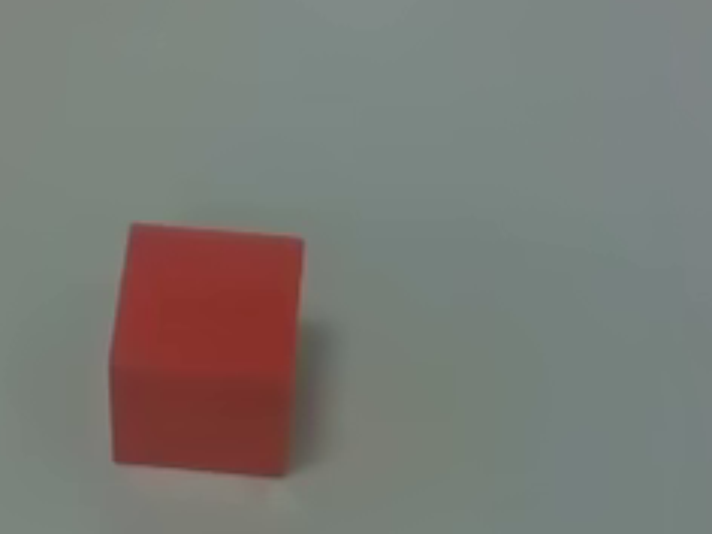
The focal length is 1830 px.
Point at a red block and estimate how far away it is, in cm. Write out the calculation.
Location: (206, 351)
Edge pixels: (197, 468), (212, 230)
Span in the image = sqrt((212 - 197)^2 + (468 - 230)^2) = 238 px
Physical span: about 5.4 cm
Depth = focal length * physical span / span in the image = 1830 * 5.4 / 238 = 41.5 cm
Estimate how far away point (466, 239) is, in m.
0.464
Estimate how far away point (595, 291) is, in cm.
45.5
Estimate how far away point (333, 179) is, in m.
0.475
